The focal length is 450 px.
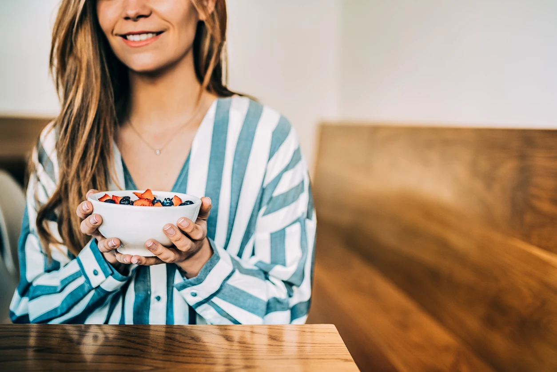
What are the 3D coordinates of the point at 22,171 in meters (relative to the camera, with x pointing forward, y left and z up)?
(2.02, 1.14, 0.06)

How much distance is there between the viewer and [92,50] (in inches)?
33.3

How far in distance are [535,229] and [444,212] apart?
1.14ft

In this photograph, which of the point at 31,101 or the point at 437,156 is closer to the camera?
the point at 437,156

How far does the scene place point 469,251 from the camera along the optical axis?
3.81 feet

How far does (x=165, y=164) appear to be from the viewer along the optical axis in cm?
87

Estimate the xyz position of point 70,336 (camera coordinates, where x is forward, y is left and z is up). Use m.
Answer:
(0.49, 0.22, -0.16)

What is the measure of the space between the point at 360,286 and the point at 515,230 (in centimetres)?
60

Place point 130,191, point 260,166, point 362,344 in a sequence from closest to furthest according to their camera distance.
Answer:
point 130,191, point 260,166, point 362,344

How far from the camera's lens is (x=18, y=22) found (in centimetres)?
161

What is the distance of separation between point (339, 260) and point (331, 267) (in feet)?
0.29

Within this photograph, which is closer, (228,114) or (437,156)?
(228,114)

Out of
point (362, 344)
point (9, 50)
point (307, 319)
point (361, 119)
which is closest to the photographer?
point (362, 344)

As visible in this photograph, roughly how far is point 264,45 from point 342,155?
58cm

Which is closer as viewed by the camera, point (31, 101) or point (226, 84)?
point (226, 84)

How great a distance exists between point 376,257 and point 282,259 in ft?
3.12

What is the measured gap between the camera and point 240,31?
5.32 ft

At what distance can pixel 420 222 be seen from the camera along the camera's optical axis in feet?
4.64

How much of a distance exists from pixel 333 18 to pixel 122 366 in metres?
2.20

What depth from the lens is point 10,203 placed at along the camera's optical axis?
50.9 inches

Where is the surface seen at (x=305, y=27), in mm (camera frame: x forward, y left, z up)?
(2125, -126, 740)

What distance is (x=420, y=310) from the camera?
1.33m

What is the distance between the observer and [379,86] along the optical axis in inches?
77.0
